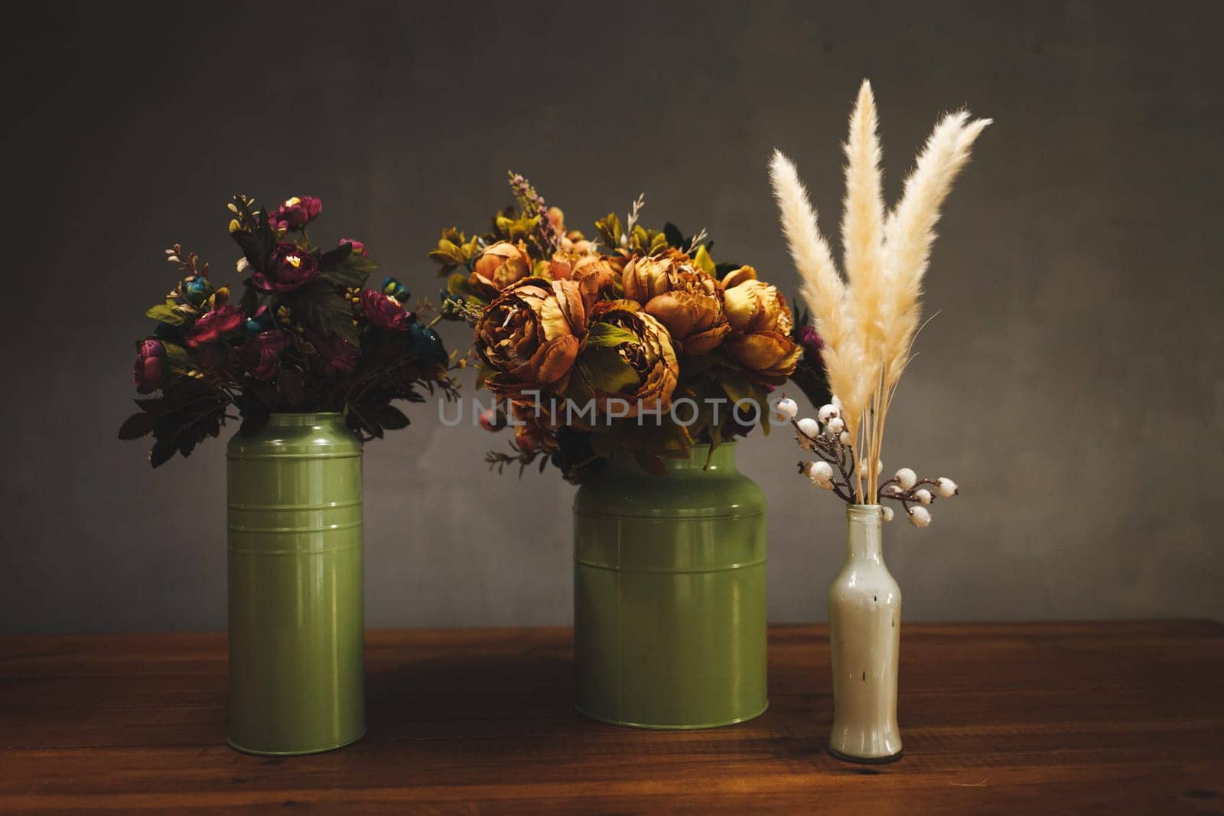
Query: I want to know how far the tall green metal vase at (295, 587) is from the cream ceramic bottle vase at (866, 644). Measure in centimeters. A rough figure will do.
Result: Approximately 44 centimeters
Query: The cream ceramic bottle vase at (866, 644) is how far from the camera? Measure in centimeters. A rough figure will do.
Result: Approximately 98 centimeters
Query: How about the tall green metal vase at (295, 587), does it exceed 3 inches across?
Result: Yep
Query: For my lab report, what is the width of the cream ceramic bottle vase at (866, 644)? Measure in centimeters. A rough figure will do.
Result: Approximately 5 centimeters
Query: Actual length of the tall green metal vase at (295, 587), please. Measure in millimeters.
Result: Approximately 265 millimeters
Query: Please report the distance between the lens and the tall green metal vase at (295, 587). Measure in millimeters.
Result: Approximately 1010 millimeters
